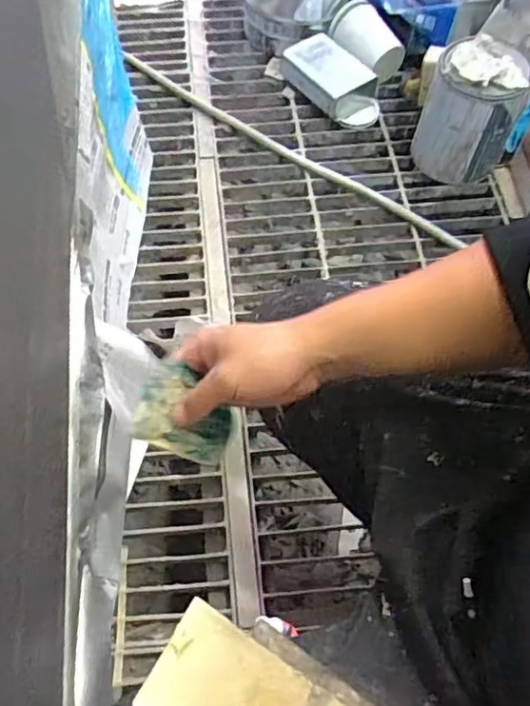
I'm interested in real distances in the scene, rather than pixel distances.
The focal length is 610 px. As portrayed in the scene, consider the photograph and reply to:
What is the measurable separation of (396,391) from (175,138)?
0.857m

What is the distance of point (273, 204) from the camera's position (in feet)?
3.799

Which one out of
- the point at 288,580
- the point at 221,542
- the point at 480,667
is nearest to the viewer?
the point at 480,667

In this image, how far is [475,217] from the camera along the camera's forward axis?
3.702 ft

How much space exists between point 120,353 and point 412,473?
484 millimetres

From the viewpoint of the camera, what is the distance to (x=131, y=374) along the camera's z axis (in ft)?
2.932

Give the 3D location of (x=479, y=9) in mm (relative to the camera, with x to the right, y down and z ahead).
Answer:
(389, -626, 1150)

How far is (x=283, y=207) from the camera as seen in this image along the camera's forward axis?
45.50 inches

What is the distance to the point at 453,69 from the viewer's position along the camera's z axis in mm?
1016

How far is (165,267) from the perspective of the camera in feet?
3.590

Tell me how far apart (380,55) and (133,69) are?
508mm

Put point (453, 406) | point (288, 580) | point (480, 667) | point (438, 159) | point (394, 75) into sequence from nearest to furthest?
point (480, 667), point (453, 406), point (288, 580), point (438, 159), point (394, 75)

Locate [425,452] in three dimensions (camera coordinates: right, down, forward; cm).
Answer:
(14.3, 8.9, 55.4)

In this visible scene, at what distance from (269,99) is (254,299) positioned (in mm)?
473

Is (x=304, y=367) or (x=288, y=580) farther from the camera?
(x=288, y=580)

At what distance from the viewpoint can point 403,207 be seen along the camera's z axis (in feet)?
3.776

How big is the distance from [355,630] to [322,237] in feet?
2.486

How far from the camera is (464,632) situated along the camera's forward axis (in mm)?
475

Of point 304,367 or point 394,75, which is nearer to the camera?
point 304,367

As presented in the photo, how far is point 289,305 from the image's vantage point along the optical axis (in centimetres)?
65.7

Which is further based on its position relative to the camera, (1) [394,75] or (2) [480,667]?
(1) [394,75]

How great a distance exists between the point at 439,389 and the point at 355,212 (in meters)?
0.660

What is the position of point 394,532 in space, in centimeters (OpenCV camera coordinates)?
(11.2, 15.6, 53.8)
